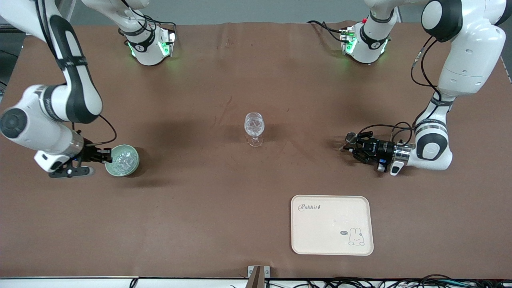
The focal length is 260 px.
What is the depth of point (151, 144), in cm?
115.4
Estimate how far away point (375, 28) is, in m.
1.10
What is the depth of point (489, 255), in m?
0.96
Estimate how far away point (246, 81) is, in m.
1.24
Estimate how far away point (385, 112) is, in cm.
118.6
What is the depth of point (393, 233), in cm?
99.8
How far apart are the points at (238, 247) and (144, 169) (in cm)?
50.6
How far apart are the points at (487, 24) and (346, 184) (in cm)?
65.5
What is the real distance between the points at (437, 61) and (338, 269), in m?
1.07
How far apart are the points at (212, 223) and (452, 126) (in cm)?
110.9
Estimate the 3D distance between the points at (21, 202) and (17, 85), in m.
0.59
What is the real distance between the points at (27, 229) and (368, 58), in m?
1.62
